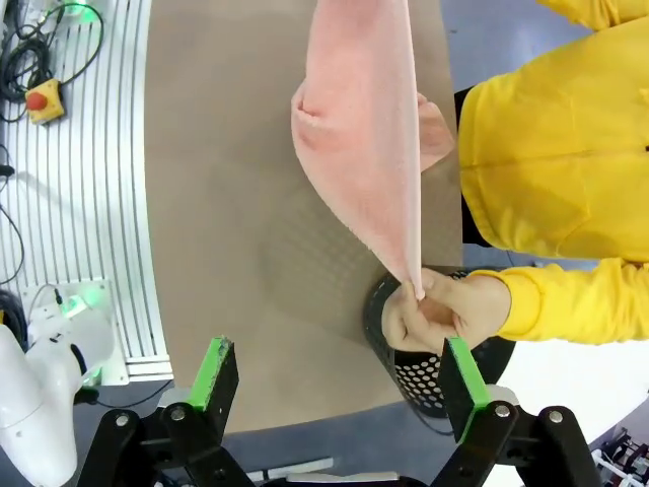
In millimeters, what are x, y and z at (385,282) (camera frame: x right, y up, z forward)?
(108, -57, 656)

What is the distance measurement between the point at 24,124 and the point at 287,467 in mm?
1828

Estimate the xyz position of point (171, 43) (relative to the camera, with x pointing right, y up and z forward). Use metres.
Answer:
(-0.274, 0.368, 0.541)

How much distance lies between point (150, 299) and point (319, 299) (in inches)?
14.45

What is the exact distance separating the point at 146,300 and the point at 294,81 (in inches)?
21.01

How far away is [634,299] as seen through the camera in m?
0.369

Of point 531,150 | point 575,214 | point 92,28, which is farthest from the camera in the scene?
point 92,28

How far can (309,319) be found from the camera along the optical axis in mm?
664

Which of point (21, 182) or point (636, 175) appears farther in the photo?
point (21, 182)

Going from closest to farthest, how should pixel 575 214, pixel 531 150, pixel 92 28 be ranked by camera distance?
pixel 575 214
pixel 531 150
pixel 92 28

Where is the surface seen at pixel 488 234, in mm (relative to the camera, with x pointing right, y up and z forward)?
(356, 35, 756)

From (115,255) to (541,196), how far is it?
0.828m

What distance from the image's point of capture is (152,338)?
0.729m

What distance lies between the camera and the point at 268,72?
1.942 feet

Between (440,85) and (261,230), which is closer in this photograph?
(261,230)

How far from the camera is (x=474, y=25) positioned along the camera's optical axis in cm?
162.2

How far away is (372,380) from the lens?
71.4 cm

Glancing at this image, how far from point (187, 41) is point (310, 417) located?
2.475 ft

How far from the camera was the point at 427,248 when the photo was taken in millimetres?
709

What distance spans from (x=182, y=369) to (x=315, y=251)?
33.0 cm

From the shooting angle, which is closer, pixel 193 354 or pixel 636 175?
pixel 636 175

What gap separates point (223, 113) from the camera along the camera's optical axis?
58.3cm

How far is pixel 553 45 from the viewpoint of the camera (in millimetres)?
1796
